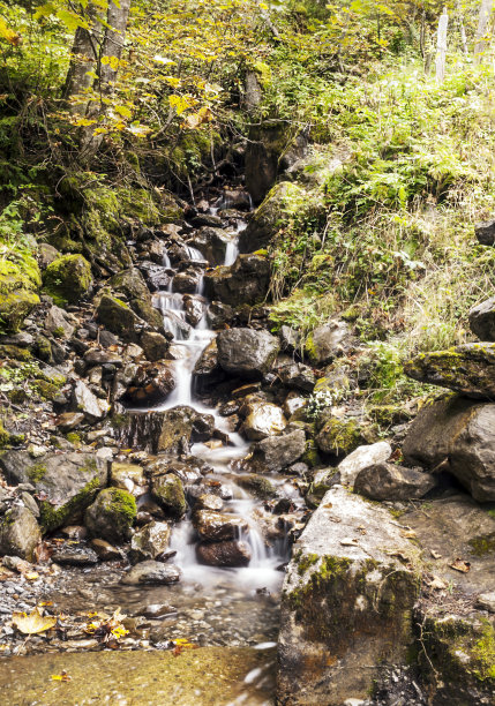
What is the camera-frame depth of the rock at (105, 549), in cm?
469.5
